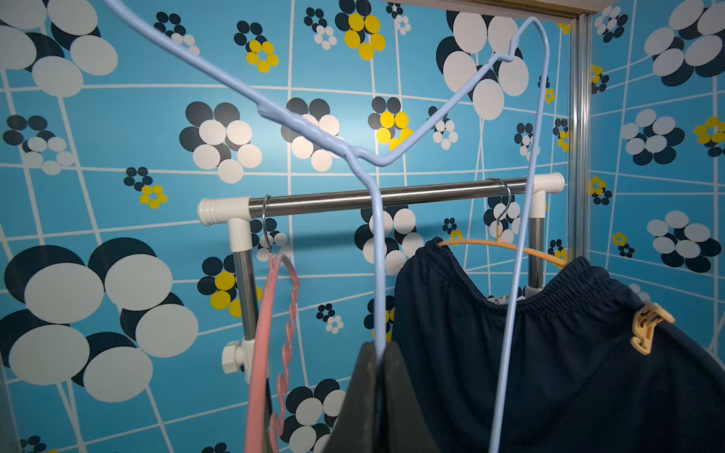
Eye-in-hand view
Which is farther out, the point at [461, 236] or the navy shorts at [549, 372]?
The point at [461, 236]
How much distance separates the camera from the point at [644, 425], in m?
0.258 m
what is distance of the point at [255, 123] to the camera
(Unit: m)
0.476 m
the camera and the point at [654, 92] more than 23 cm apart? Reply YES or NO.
YES
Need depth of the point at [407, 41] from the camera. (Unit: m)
0.554 m
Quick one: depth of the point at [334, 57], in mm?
511 mm
